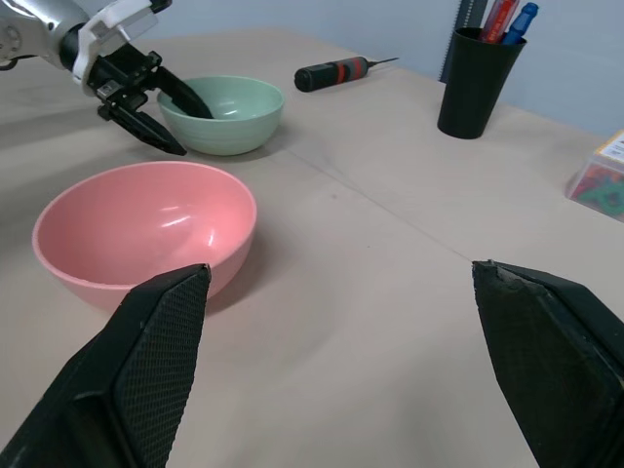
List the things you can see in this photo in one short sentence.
There are two bowls, a screwdriver, a black holder with pens, a clear box of colourful items, and robot grippers on a pale table.
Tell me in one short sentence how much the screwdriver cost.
I can't tell the screwdriver's price from the photo.
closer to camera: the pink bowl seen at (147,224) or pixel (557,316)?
pixel (557,316)
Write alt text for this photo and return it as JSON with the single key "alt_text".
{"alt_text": "A robot gripper reaches into a green bowl beside a pink bowl on a pale table, seen from between another gripper's dark jaws."}
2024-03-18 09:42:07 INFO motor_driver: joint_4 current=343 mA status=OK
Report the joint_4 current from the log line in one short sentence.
The joint_4 current is 343 mA.
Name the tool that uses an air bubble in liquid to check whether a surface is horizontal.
A spirit level
